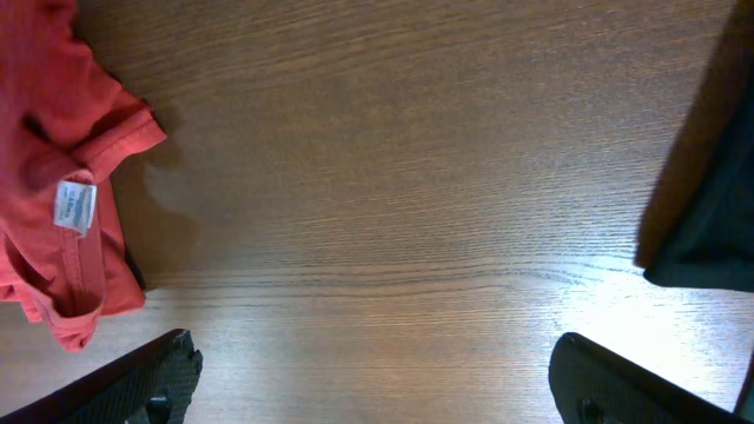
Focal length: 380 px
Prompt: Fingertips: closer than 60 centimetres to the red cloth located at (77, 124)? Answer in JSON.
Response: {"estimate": true}

